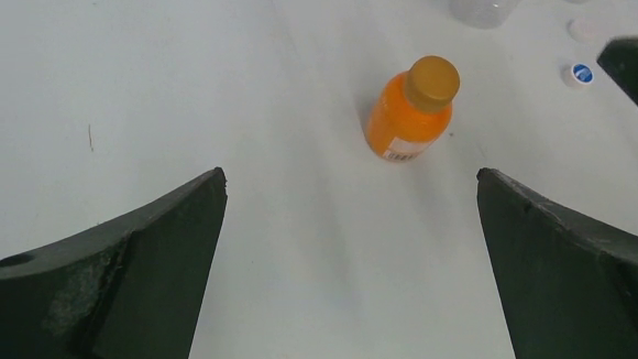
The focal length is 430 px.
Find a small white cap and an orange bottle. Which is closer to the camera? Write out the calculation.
Small white cap: at (578, 74), depth ≈ 48.9 cm
Orange bottle: at (411, 115), depth ≈ 34.4 cm
Compare the depths: 34.4 < 48.9
Answer: orange bottle
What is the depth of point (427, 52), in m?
0.480
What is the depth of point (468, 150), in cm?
44.0
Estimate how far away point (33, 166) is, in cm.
36.1
